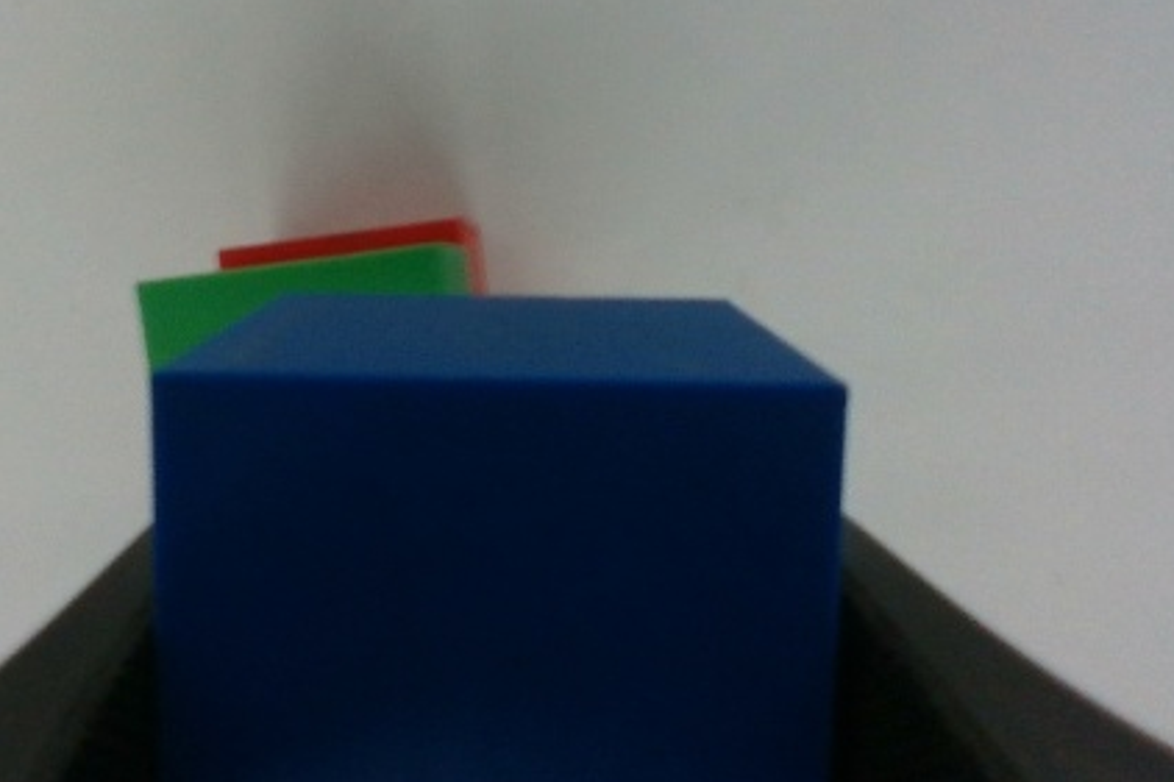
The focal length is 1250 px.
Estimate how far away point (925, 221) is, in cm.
28.2
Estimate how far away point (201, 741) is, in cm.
10.2
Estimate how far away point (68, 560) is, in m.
0.285
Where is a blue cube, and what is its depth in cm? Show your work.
Position in the image: (499, 549)
Edge pixels: (154, 553), (841, 553)
Size in the image = 841 − 154 = 687 px
Actual size ≈ 5.5 cm
Depth = focal length × actual size ÷ size in the image = 1250 × 5.5 ÷ 687 = 10.0 cm
